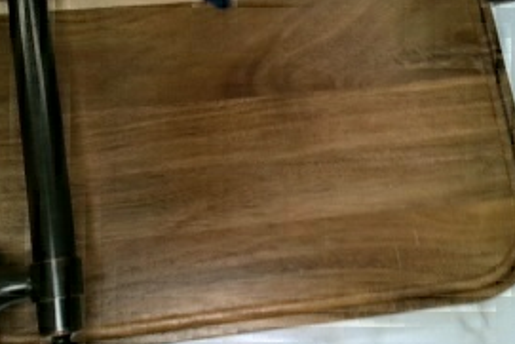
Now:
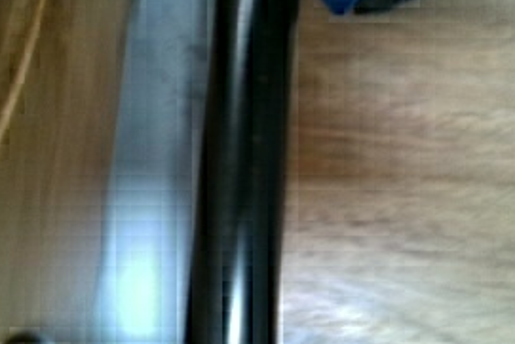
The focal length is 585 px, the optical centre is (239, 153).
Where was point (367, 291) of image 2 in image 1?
hidden
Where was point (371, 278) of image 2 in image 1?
hidden
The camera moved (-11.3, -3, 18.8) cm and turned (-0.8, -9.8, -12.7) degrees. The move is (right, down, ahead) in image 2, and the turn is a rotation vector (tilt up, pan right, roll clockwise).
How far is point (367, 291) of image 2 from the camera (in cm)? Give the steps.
In image 1: hidden, so can't triangulate
Depth by eye ≈ 19.8 cm
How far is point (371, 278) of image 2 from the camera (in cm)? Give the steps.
In image 1: hidden, so can't triangulate
Depth by eye ≈ 19.8 cm
